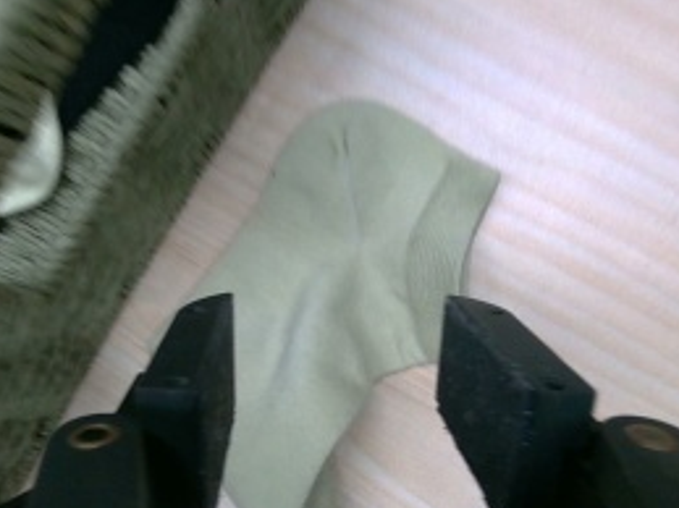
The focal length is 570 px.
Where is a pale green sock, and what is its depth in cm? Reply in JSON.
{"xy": [344, 291], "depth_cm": 19.9}
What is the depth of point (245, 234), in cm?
20.2
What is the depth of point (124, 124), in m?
0.13
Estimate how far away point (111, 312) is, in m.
0.20
